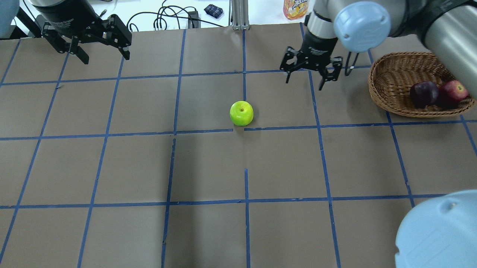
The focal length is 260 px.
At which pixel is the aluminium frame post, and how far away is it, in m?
(240, 19), 1.023 m
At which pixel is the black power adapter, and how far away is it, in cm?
(194, 19), 117.9 cm
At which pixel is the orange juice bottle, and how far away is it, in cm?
(293, 9), 115.2 cm
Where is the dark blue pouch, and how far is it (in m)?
(215, 12), 1.210 m
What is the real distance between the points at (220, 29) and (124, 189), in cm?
72.4
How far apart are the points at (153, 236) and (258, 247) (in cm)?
30.5
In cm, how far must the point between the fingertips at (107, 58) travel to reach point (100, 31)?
9.4
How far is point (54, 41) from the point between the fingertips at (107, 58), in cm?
9.9
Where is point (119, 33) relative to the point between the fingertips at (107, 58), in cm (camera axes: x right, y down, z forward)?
6.4, -2.4, -7.9
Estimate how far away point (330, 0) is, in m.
0.459
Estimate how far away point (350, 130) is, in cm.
86.4
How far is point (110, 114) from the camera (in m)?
0.941
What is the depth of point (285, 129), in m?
0.873
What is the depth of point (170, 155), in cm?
86.2
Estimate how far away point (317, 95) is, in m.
0.928
